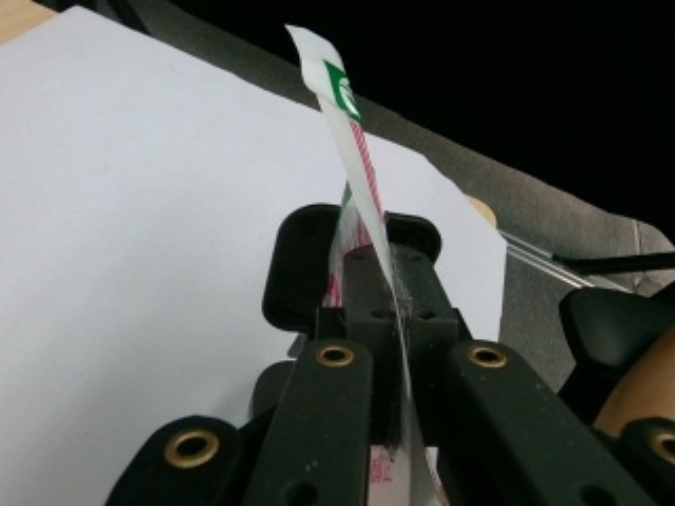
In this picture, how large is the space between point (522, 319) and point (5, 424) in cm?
123.2

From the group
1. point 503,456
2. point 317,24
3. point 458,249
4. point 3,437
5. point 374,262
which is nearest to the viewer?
point 503,456

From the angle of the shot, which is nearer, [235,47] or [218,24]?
[218,24]

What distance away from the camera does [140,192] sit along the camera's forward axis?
359 mm

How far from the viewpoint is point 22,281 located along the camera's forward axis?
0.962 feet

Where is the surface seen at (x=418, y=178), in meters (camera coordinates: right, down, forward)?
(0.082, -0.076, 0.461)

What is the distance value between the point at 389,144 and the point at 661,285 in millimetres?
1476

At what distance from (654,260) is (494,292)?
118.2 cm

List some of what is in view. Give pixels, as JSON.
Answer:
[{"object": "bag", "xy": [359, 180]}]

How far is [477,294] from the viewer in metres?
0.392

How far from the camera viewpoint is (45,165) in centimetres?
35.0

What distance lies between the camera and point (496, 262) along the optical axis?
16.61 inches

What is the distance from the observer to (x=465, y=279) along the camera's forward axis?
399mm

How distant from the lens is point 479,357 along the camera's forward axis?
0.238 feet

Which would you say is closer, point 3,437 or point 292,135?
point 3,437

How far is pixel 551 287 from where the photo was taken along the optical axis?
4.469 feet

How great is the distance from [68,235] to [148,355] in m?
0.110

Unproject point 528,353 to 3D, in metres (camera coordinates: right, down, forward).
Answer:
(0.505, 0.265, 1.202)
